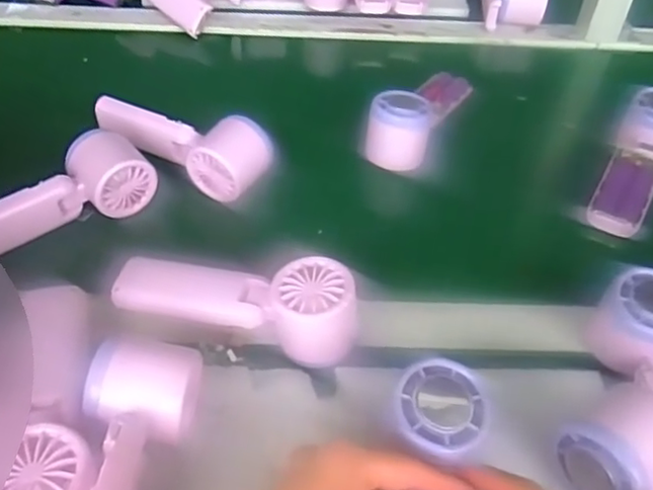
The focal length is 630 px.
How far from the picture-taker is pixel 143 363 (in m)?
0.348

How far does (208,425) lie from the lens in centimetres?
38.8

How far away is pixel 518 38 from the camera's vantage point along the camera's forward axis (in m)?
0.769

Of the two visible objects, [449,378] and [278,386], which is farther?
[278,386]

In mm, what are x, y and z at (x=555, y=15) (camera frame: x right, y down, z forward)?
(278, -279, 768)

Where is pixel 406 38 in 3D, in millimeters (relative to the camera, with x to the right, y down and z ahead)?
(97, -249, 763)

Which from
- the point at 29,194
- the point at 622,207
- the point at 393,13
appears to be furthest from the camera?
the point at 393,13

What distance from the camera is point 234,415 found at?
394 mm

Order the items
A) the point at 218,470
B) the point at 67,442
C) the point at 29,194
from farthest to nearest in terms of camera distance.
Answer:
the point at 29,194, the point at 218,470, the point at 67,442

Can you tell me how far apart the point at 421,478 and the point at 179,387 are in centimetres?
13.9

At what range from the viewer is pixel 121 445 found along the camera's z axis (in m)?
0.312

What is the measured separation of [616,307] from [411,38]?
463mm

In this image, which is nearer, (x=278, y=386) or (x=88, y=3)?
(x=278, y=386)

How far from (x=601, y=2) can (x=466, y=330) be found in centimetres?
46.5

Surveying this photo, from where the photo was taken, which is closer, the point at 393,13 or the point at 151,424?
the point at 151,424

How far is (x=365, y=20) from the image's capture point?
0.752 m

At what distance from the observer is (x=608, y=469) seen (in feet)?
1.085

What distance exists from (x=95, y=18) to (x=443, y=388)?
0.638 meters

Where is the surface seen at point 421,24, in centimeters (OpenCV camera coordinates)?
(11.4, -26.4, 75.7)

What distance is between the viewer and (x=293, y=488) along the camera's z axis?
0.292 m

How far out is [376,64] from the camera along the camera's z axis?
2.552 ft

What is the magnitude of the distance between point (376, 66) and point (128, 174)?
389 millimetres

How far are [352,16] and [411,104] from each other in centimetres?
24.7
